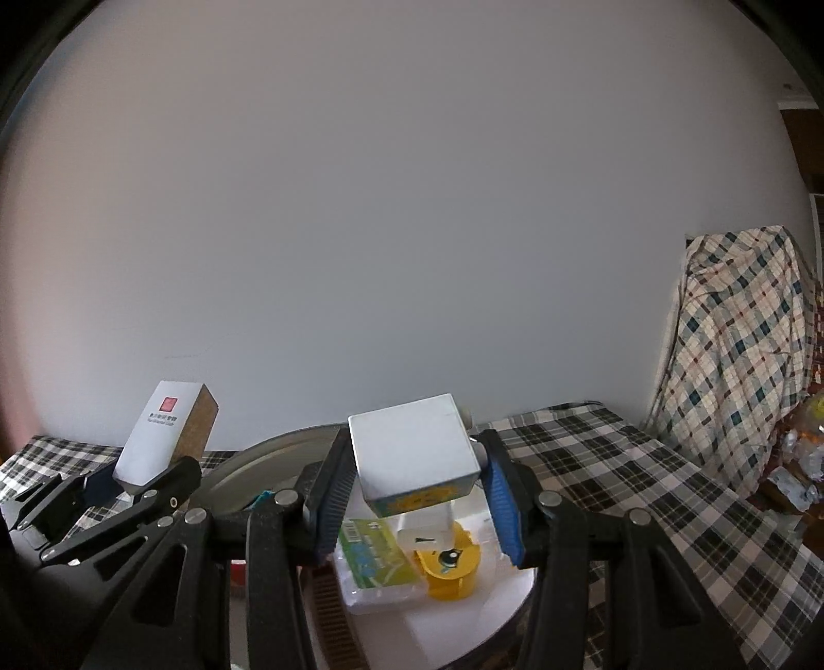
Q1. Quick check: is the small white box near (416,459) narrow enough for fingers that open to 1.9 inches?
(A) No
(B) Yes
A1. B

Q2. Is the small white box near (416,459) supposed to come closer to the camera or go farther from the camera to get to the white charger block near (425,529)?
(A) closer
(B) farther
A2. B

